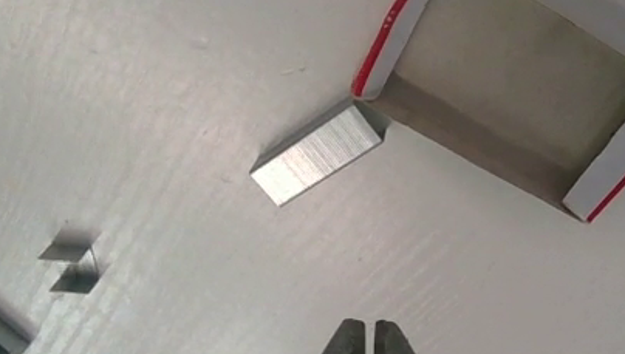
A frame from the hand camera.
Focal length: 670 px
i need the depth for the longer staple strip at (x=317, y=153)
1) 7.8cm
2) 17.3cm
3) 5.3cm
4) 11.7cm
2) 17.3cm
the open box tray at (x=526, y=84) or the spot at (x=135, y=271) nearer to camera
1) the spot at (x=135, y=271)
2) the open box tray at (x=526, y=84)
2) the open box tray at (x=526, y=84)
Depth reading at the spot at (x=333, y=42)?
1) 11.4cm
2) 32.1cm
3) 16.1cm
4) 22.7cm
3) 16.1cm
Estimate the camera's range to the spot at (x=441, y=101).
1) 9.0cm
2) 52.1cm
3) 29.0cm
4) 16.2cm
4) 16.2cm
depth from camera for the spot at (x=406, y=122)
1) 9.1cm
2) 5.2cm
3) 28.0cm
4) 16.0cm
4) 16.0cm
